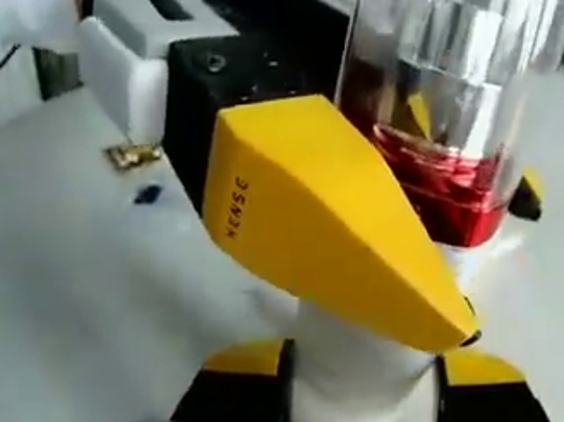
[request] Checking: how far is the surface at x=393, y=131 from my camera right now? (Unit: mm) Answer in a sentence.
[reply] Seen from the camera, the surface at x=393, y=131 lies at a depth of 62 mm.
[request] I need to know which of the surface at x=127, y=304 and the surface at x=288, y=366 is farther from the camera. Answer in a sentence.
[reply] Checking the surface at x=127, y=304 against the surface at x=288, y=366, the farther from the camera turns out to be the surface at x=127, y=304.
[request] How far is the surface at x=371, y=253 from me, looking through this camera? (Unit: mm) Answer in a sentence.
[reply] The z-distance from the camera to the surface at x=371, y=253 is 49 mm.
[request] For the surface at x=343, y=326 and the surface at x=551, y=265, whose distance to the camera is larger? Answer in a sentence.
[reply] Given the surface at x=343, y=326 and the surface at x=551, y=265, the farther one from the lens is the surface at x=551, y=265.
